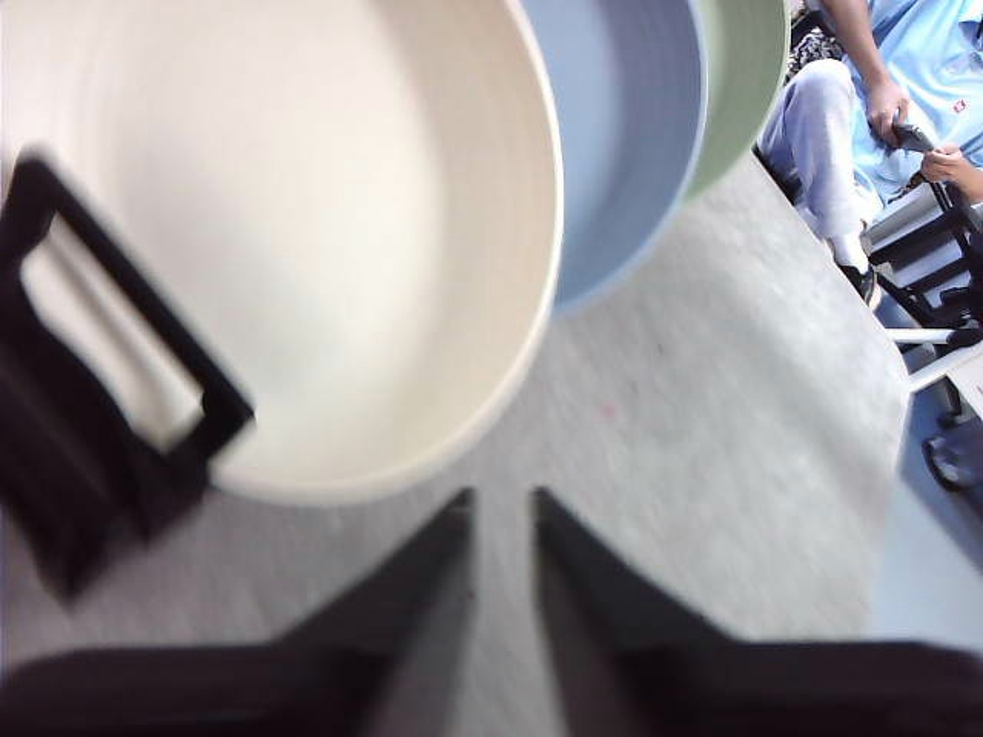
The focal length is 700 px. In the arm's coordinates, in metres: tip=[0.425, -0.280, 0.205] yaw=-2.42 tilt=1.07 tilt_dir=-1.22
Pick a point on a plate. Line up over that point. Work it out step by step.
Plate: at (329, 175)
Where the gripper would land: (224, 698)
Error right in the picture ≈ -0.028 m, ignoring height (the point only appears right of the landing spot because of the viewpoint)
Error up in the picture ≈ 0.146 m
Picture right, in the arm's axes = (cos(yaw), sin(yaw)) = (cos(-2.42), sin(-2.42)) = (-0.751, -0.661)
Picture up, in the arm's axes = (-sin(yaw), cos(yaw)) = (0.661, -0.751)
Move = error right × picture right + error up × picture up = -0.028 × (-0.751, -0.661) + 0.146 × (0.661, -0.751) = (0.118, -0.091) m
Target = tip + move = (0.425, -0.280) + (0.118, -0.091) = (0.543, -0.371) m
Length of the move = √(0.118² + (-0.091)²) = 0.149 m
Lined up already (within 0.02 m)? 0.149 ≥ 0.02, so no
